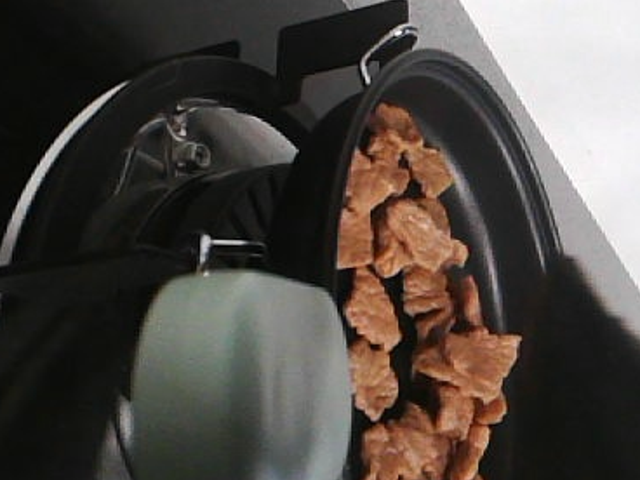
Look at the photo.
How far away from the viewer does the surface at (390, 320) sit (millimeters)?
228 millimeters.
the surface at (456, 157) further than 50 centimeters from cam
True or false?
False.
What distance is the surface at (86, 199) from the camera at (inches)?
8 inches.
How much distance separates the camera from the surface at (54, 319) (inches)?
4 inches.
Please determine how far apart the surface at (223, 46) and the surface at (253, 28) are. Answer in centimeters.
2 centimeters.
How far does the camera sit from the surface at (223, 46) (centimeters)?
29 centimeters.
